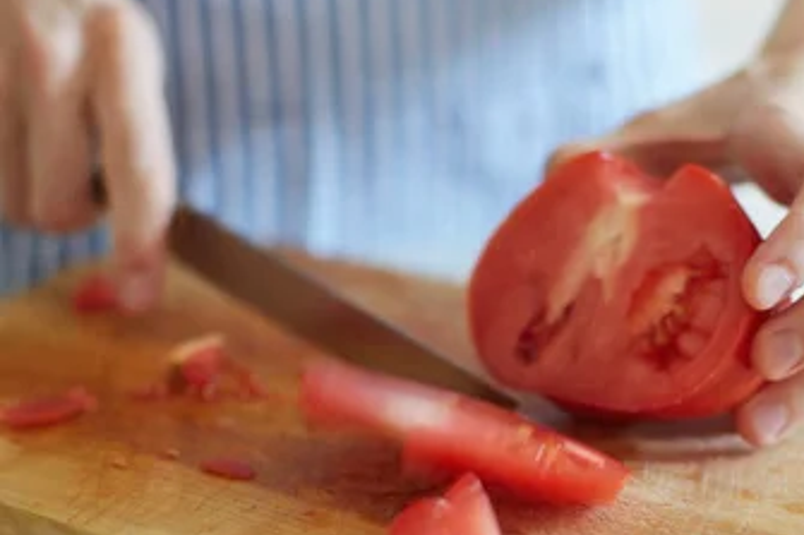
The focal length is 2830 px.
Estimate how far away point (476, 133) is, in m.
1.010
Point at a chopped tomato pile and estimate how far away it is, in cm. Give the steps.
Position in the image: (459, 454)
Edge pixels: (301, 399), (608, 502)
Apparent size = √((608 − 301)² + (502 − 399)²) = 324 px
Physical size ≈ 8.6 cm
Depth = focal length × physical size ÷ apparent size = 2830 × 8.6 ÷ 324 = 75.1 cm
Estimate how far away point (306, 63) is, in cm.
97.2
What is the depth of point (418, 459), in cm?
76.3
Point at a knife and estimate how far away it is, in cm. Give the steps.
Position in the image: (315, 308)
Edge pixels: (171, 229), (514, 409)
Apparent size = √((514 − 171)² + (409 − 229)²) = 387 px
Physical size ≈ 11.6 cm
Depth = focal length × physical size ÷ apparent size = 2830 × 11.6 ÷ 387 = 84.8 cm
